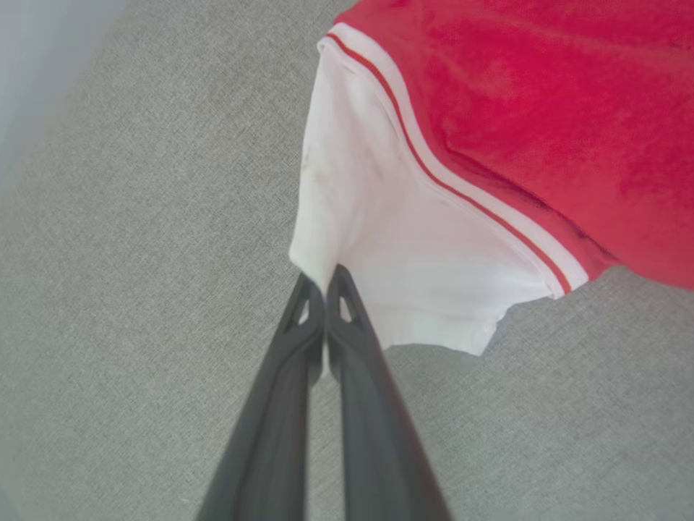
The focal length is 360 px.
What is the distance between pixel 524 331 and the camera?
18.7 centimetres

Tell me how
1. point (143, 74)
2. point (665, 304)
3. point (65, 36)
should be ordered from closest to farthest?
1. point (665, 304)
2. point (143, 74)
3. point (65, 36)

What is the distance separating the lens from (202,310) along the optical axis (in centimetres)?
21.8

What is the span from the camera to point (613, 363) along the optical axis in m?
0.183

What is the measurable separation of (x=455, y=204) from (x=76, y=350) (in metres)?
0.270

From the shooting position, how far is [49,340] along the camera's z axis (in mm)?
248

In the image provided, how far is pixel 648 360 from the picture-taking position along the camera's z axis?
18.1cm

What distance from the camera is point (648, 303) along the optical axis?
17.8cm

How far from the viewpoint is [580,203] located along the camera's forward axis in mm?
172

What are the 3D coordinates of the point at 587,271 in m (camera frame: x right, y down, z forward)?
(0.117, 0.005, 0.172)

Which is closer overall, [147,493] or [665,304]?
[665,304]

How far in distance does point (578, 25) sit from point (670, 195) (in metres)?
0.095

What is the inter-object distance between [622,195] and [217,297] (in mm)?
225

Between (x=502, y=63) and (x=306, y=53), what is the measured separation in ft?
0.350

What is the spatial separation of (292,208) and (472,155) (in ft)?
0.333

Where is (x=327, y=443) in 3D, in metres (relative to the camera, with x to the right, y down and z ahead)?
(-0.012, 0.105, 0.204)

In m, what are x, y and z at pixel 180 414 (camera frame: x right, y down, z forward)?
(-0.108, 0.099, 0.227)

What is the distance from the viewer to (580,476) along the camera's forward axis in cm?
19.4

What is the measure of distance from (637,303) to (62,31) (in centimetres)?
54.7

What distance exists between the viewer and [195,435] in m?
0.226

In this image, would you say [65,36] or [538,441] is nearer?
[538,441]

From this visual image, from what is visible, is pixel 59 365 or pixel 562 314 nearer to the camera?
pixel 562 314

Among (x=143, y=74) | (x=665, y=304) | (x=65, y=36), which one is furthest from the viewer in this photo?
(x=65, y=36)
